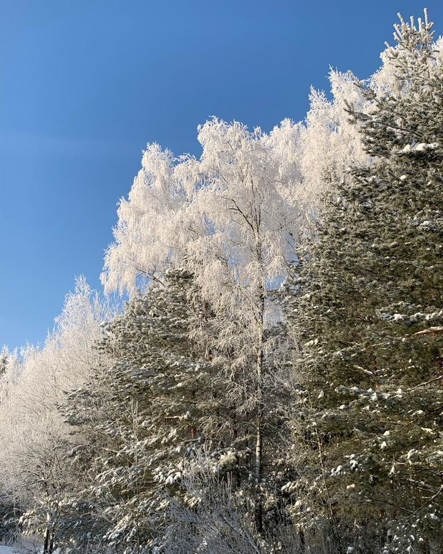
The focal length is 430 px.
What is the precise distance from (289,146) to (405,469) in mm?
11872

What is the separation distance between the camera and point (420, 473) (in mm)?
6168

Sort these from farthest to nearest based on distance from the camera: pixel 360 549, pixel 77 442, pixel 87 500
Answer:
pixel 77 442, pixel 87 500, pixel 360 549

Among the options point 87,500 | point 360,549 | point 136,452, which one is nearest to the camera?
point 360,549

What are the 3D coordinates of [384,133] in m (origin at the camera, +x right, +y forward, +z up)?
(2.54, 6.75, 2.23)

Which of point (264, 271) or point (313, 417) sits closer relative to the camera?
point (313, 417)

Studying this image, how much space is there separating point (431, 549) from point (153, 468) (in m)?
6.27

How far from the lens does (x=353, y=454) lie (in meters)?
6.19

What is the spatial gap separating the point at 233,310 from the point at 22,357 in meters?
44.0

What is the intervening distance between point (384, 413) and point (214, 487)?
2.88m

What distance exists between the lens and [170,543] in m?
6.82

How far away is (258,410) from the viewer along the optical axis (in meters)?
9.73

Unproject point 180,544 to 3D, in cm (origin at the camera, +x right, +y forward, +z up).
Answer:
(-61, 644, -397)

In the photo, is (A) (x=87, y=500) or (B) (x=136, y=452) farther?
(A) (x=87, y=500)

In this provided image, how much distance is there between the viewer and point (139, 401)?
11.6 metres

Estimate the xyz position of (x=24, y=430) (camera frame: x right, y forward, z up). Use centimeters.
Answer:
(-670, 1477, -523)

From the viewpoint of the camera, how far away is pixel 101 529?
37.3 ft

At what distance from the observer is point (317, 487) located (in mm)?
7270

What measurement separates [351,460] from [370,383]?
223 cm

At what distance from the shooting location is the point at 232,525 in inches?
227

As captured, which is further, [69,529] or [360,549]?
[69,529]

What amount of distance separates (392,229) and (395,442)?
299 centimetres

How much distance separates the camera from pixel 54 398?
53.3ft
